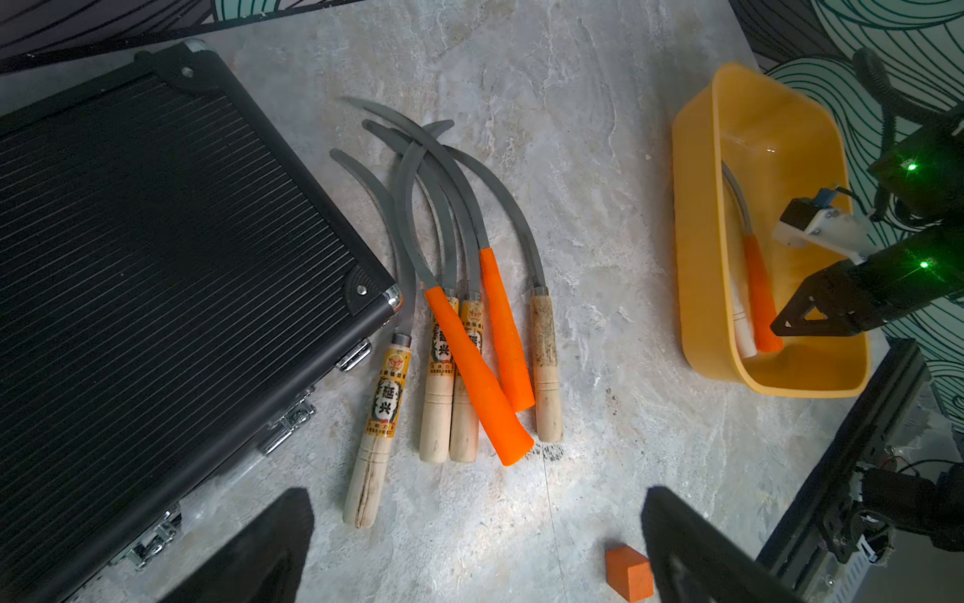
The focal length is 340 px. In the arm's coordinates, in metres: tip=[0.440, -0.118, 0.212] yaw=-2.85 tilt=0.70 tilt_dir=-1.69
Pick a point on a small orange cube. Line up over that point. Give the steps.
Small orange cube: pixel (627, 564)
Where the gripper would land: (402, 412)
Error right in the image ≈ 0.210 m
Error up in the image ≈ -0.136 m
Image right, in the arm's axes = (cos(yaw), sin(yaw)) = (cos(-2.85), sin(-2.85)) = (-0.958, -0.287)
Image up, in the arm's axes = (-sin(yaw), cos(yaw)) = (0.287, -0.958)
Move = error right × image right + error up × image up = 0.210 × (-0.958, -0.287) + (-0.136) × (0.287, -0.958) = (-0.240, 0.070) m
Target = tip + move = (0.440, -0.118) + (-0.240, 0.070) = (0.200, -0.048) m
Distance to move = √((-0.240)² + 0.070²) = 0.250 m
Lined up before moving (within 0.02 m)? 0.250 ≥ 0.02, so no
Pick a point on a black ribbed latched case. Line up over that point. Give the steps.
Black ribbed latched case: pixel (186, 265)
Where the gripper would land: (402, 412)
Error right in the image ≈ -0.133 m
Error up in the image ≈ 0.090 m
Image right, in the arm's axes = (cos(yaw), sin(yaw)) = (cos(-2.85), sin(-2.85)) = (-0.958, -0.287)
Image up, in the arm's axes = (-sin(yaw), cos(yaw)) = (0.287, -0.958)
Move = error right × image right + error up × image up = -0.133 × (-0.958, -0.287) + 0.090 × (0.287, -0.958) = (0.153, -0.048) m
Target = tip + move = (0.440, -0.118) + (0.153, -0.048) = (0.593, -0.166) m
Distance to move = √(0.153² + (-0.048)²) = 0.160 m
Lined up before moving (within 0.02 m)? 0.160 ≥ 0.02, so no
